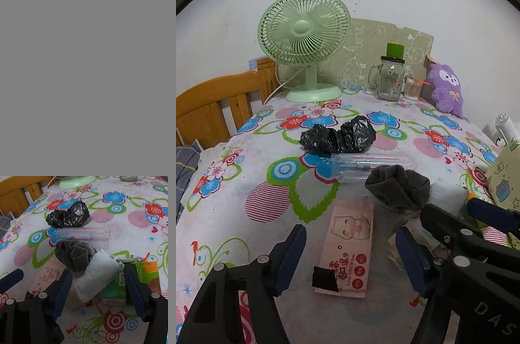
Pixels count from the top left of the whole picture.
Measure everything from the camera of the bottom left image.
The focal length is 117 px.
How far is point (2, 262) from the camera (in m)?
0.206
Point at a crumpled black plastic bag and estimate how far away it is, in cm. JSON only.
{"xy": [69, 215], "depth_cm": 23.6}
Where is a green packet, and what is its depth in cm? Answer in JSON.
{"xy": [145, 275], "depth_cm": 13.4}
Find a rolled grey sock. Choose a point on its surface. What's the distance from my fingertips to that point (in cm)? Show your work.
Where the fingertips would meet: pixel (99, 275), depth ~ 12.9 cm
Rolled grey sock: pixel (75, 255), depth ~ 13.8 cm
Forward = object depth - fingertip depth = 13.8 - 12.9 = 0.9 cm
Right of the fingertips ~ -3.0 cm
Down from the fingertips ~ -2.2 cm
Distance = sqrt(forward**2 + right**2 + down**2) = sqrt(0.9**2 + (-3.0)**2 + (-2.2)**2) = 3.8 cm
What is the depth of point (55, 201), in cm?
36.6
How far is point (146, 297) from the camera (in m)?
0.074
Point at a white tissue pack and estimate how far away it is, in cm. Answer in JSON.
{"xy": [97, 275], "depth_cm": 12.4}
